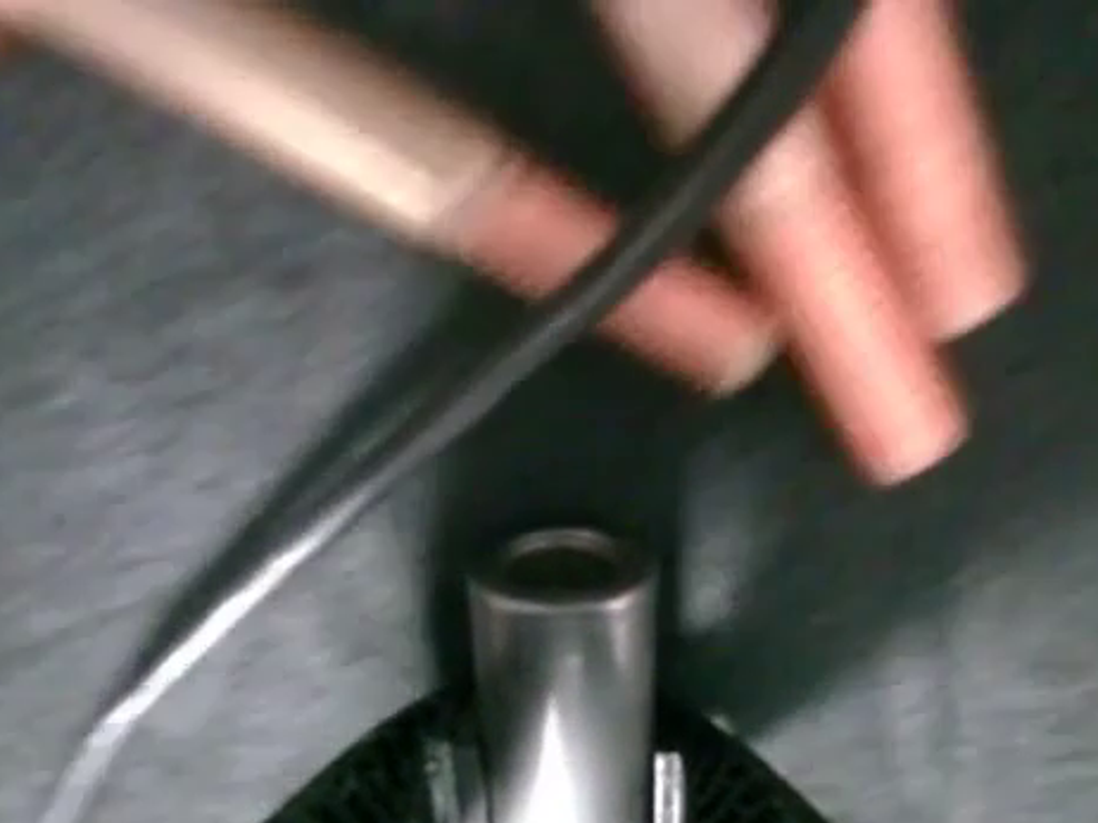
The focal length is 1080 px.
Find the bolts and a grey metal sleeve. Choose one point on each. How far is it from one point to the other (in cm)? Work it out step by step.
Bolts: pixel (640, 303), depth ~ 10.4 cm
Grey metal sleeve: pixel (566, 710), depth ~ 11.0 cm
Gap in the image plane ~ 4.1 cm
Depth gap = 11.0 - 10.4 = 0.6 cm
Straight-line distance = sqrt(gap in the image plane**2 + depth gap**2) = sqrt(4.1**2 + 0.6**2) = 4.1 cm
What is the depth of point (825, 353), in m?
0.11
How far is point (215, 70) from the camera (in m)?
0.09
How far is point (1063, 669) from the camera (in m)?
0.13
